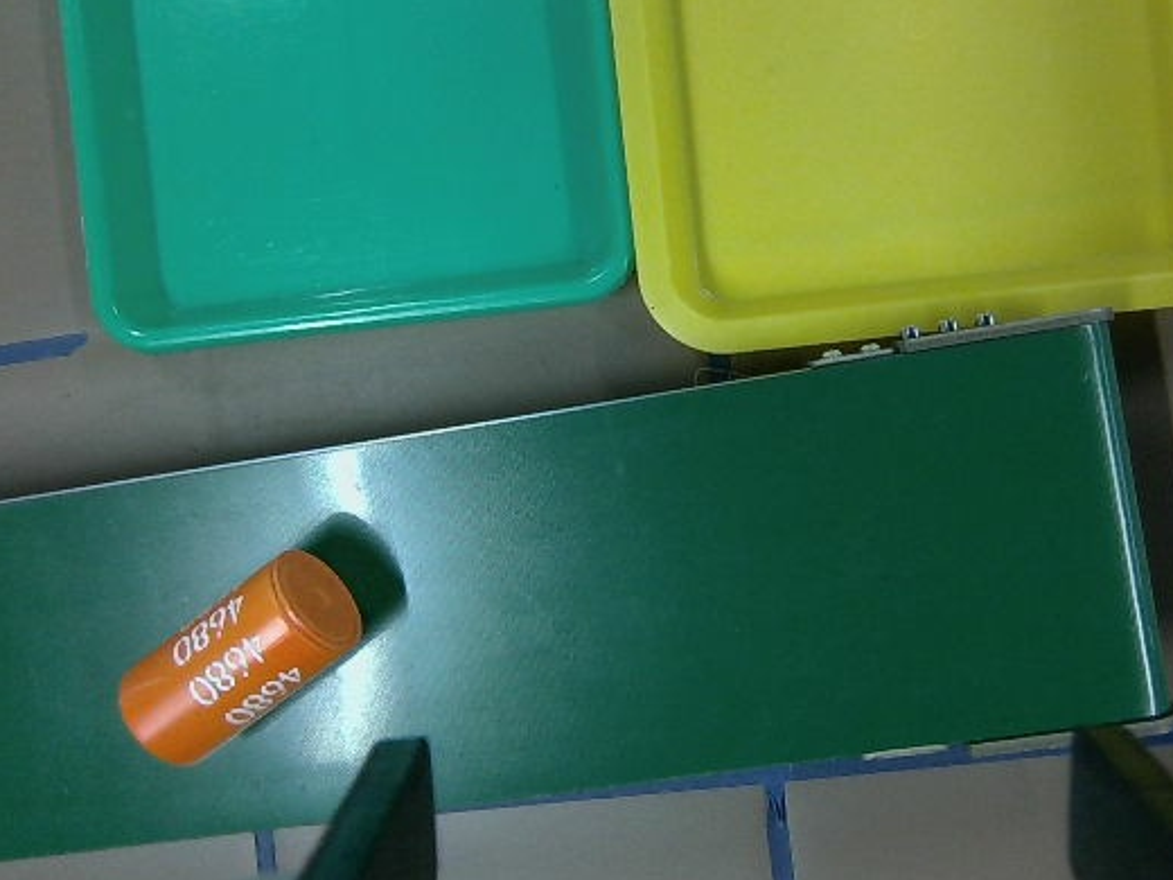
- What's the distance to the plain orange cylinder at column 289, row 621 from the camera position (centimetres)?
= 39.7
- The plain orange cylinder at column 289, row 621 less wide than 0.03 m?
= no
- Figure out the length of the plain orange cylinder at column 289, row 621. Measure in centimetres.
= 10.1
